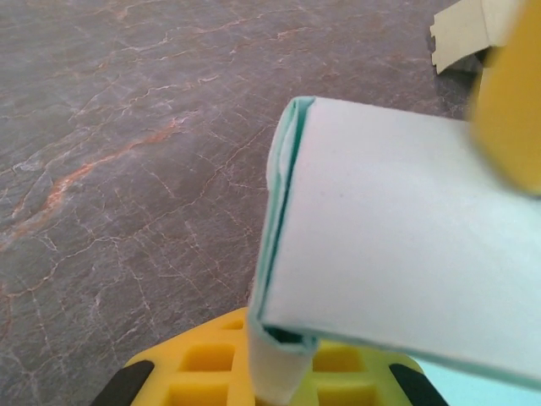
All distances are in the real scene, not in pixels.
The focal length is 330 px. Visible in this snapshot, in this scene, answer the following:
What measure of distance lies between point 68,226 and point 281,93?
155mm

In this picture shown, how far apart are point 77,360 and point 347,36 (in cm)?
30.3

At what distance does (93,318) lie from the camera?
5.05 inches

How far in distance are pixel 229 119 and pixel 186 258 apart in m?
0.10

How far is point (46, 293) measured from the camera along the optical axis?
0.13 metres

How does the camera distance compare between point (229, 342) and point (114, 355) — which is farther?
point (114, 355)

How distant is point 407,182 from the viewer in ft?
0.16

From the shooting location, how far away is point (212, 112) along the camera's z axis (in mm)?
211

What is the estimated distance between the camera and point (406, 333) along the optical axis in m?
0.04

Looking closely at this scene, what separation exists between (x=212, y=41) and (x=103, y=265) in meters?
0.20

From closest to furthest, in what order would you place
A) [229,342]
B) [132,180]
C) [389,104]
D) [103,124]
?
[229,342] → [132,180] → [103,124] → [389,104]

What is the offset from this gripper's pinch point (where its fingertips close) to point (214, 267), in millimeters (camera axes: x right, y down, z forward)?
(-24, -7, 52)

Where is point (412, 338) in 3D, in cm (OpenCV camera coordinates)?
(1.8, 1.6, 4.0)

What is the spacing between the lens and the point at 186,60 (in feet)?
0.81

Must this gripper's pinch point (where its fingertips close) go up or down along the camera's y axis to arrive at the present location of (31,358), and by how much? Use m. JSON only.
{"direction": "down", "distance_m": 0.021}

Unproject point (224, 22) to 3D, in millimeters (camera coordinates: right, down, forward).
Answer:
(-37, -160, 291)

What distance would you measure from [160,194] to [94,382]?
85mm

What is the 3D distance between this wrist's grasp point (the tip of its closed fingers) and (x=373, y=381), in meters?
0.04

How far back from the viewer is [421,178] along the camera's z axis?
48 mm

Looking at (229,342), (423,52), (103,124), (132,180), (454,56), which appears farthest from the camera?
(423,52)

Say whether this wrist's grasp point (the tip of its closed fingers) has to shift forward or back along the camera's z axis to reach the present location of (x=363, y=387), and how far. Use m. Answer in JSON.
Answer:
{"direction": "back", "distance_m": 0.036}

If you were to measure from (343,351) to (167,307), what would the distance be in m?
0.09

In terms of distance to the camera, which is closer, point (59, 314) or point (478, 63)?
point (59, 314)

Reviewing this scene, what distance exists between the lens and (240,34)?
0.920 ft

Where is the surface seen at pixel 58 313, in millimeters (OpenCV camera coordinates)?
(-81, 43, 128)

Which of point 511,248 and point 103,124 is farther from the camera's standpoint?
point 103,124

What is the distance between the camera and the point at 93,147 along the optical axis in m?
0.18
